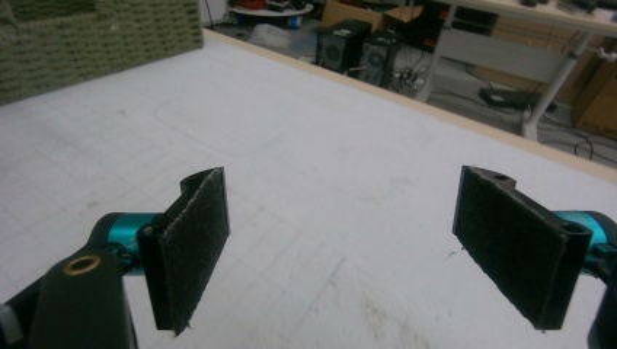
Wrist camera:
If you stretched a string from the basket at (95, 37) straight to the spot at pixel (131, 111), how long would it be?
about 0.122 m
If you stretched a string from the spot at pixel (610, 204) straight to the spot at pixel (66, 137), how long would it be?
about 0.541 m
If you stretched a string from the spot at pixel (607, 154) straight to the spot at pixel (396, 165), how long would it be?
about 2.041 m
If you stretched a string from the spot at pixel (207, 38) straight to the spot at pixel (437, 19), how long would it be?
about 2.495 m
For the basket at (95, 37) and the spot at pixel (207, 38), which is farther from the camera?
the spot at pixel (207, 38)
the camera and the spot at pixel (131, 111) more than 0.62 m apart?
no
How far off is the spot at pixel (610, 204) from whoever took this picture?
about 0.310 m
